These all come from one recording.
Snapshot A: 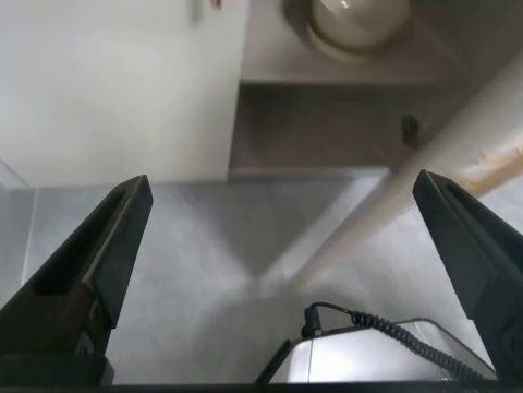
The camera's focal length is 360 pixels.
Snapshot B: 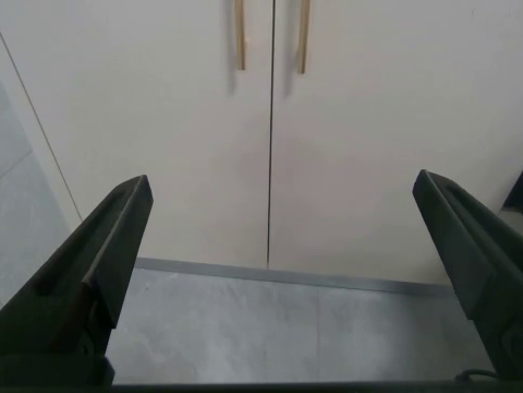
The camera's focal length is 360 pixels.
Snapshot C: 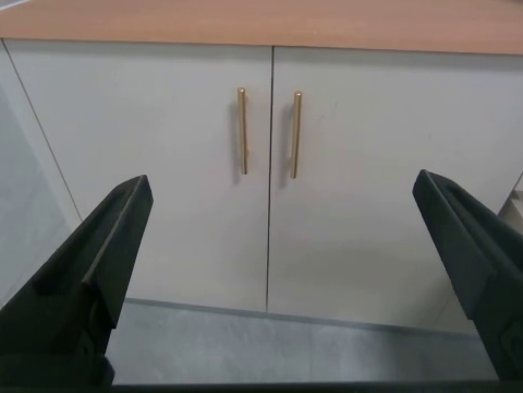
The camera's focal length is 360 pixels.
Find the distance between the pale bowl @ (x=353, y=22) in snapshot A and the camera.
504 millimeters.
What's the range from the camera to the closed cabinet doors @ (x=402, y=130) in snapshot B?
527 millimeters from the camera.
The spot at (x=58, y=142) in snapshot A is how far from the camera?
Depth: 522 millimeters.
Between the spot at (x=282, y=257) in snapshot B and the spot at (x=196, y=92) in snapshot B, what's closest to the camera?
That would be the spot at (x=196, y=92) in snapshot B.
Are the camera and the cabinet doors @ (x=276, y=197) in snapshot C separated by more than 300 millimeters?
yes
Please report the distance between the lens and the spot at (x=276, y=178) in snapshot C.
It's 595 millimeters away.
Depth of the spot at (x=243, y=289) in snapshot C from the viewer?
804 millimeters or so.
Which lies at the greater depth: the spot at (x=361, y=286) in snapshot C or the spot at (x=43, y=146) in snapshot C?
I think the spot at (x=361, y=286) in snapshot C.
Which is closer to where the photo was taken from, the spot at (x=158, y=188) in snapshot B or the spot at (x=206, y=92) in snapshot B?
Closer: the spot at (x=206, y=92) in snapshot B
